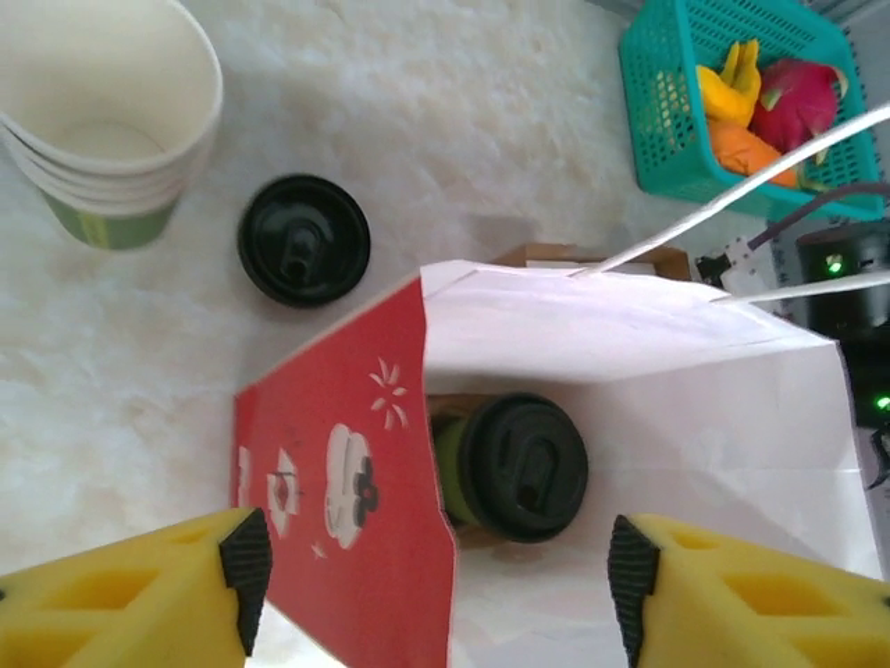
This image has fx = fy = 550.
- Relative to the gripper's fingertips, what are the x, y and z of the cup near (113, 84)? Camera axes x right, y down, z forward; units cm.
= (-16.5, -16.3, 18.1)
- Using camera axes x right, y down, z forward, what displacement in cm would take the gripper's fingertips to the round black lid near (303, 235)?
= (-9.4, -10.6, 29.1)
